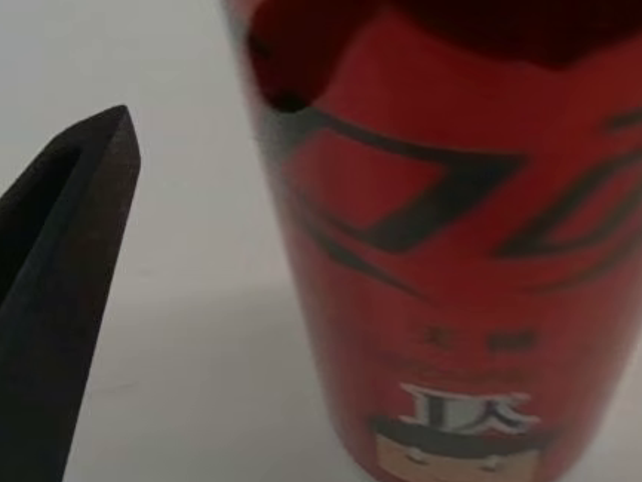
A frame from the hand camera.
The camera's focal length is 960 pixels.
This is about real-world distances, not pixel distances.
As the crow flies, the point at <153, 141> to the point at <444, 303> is 15 cm.
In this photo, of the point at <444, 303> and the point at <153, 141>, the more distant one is the point at <153, 141>.
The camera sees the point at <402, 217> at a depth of 10 cm.
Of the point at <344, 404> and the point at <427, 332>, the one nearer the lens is the point at <427, 332>.
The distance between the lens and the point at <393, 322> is 12 cm.
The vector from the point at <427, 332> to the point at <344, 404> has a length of 5 cm.
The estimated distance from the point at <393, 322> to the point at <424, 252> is 2 cm.
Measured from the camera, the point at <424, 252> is 10 cm away.
